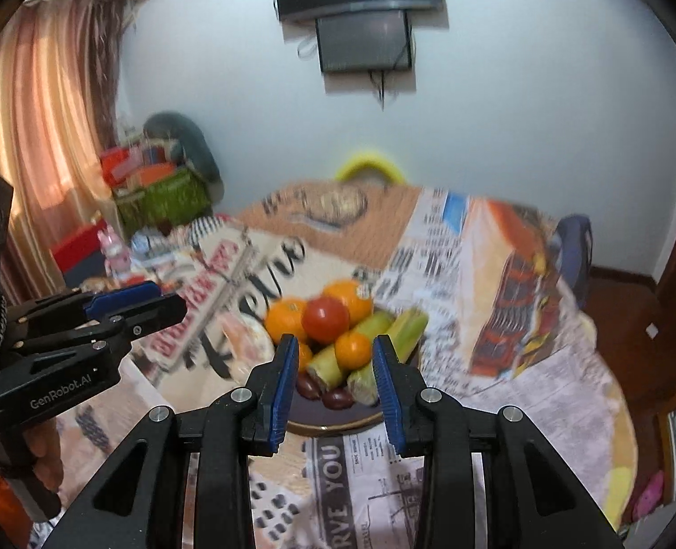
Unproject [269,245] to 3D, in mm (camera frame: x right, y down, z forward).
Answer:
(-120, -51, 471)

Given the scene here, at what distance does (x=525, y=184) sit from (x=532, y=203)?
0.106 metres

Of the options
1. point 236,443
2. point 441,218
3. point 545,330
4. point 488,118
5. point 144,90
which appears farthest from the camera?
point 144,90

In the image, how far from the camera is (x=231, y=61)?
3.395ft

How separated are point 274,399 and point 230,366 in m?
0.238

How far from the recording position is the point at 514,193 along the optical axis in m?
1.088

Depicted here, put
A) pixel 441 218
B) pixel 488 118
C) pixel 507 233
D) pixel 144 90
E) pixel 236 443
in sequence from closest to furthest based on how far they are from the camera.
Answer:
pixel 236 443 → pixel 507 233 → pixel 441 218 → pixel 488 118 → pixel 144 90

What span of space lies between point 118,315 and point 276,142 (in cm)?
136.7

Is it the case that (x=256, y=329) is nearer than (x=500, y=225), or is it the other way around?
(x=256, y=329)

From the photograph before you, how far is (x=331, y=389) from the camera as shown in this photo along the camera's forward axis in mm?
242

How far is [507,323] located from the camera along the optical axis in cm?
29.5

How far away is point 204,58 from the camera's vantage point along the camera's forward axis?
1035 mm

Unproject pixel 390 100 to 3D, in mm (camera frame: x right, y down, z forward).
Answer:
(230, -759, 1023)

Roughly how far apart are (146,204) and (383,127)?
4.035ft

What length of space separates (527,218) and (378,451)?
1.645 feet

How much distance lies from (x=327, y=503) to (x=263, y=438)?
173 millimetres

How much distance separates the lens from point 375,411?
0.716 ft

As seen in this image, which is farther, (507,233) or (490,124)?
(490,124)

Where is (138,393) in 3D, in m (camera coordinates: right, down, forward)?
(-0.235, 0.141, 0.242)

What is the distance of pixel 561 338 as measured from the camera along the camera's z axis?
0.834 feet

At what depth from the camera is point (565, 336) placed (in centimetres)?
25.4

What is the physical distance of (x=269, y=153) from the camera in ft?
4.318

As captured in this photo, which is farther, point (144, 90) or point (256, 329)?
point (144, 90)
